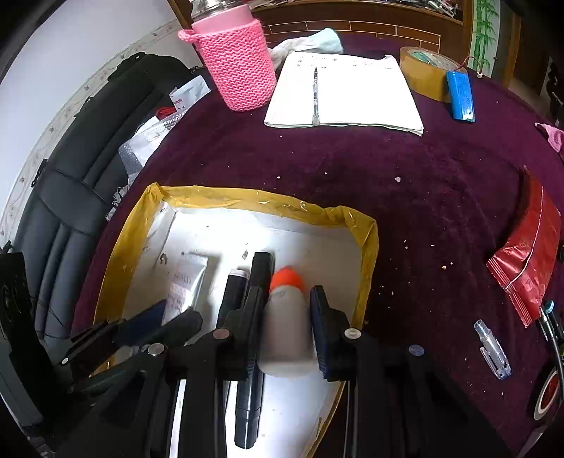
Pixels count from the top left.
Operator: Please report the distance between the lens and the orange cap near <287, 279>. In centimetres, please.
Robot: 12.8
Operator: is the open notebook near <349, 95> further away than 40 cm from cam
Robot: no
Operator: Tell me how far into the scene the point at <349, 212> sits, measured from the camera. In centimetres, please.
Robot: 11.5
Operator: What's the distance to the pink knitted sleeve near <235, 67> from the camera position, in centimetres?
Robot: 18.2
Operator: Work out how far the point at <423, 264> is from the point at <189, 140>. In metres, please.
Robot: 0.293
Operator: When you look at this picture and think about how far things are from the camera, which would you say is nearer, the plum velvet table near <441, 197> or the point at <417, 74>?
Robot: plum velvet table near <441, 197>
